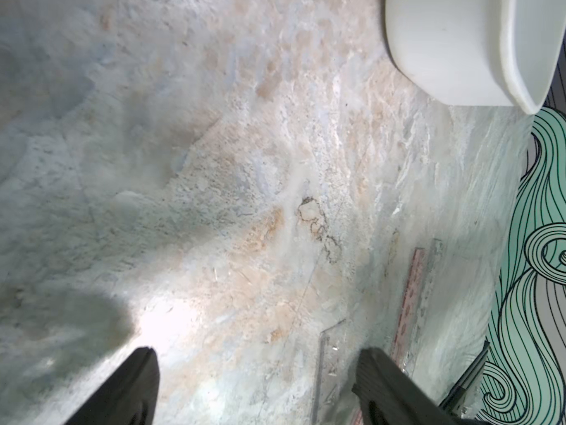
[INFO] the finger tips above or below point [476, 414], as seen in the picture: above
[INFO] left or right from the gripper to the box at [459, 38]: right
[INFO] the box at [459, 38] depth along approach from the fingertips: 102 millimeters
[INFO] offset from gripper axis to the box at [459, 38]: right 105 millimeters, up 95 millimeters
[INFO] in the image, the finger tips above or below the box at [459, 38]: below
